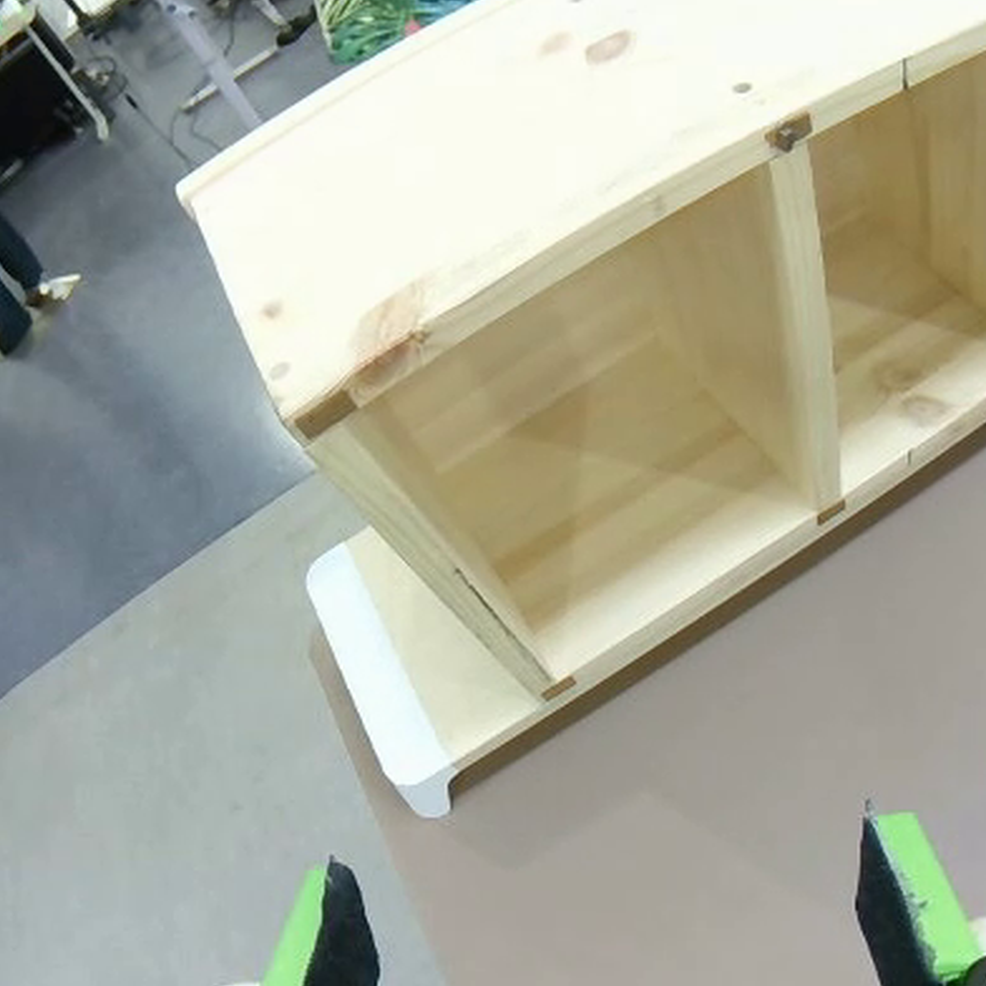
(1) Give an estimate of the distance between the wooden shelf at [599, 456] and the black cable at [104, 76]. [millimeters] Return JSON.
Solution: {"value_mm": 4110}
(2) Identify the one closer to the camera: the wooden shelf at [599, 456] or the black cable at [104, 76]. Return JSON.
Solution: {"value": "wooden shelf"}
